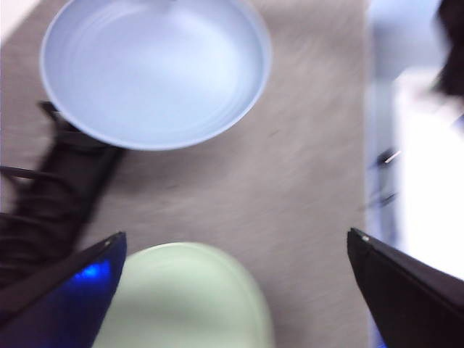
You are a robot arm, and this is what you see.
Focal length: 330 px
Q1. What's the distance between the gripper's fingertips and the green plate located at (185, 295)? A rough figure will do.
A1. Around 10 in, I'd say.

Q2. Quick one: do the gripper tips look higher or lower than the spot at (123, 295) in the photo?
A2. The gripper tips are higher in the photo.

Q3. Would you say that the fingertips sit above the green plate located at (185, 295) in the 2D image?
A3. Yes.

